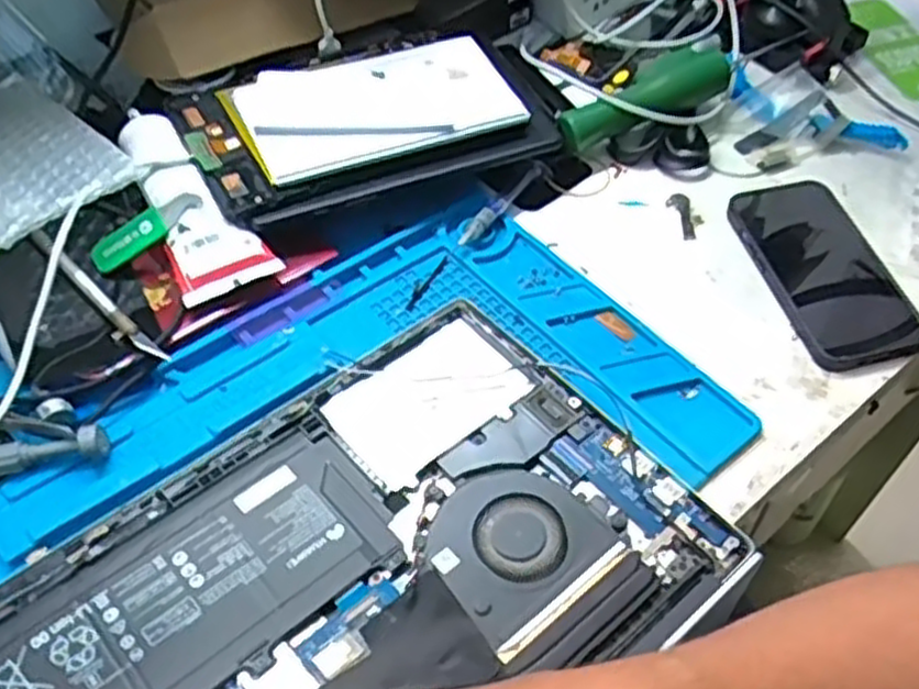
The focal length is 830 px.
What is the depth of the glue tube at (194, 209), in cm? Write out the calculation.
Edges: (134, 110), (213, 300)
Physical span ≈ 12.7 cm
Span in the image = √((213 - 134)² + (300 - 110)²) = 206 px
Distance from the camera = focal length × physical span / span in the image = 830 × 12.7 / 206 = 51.2 cm
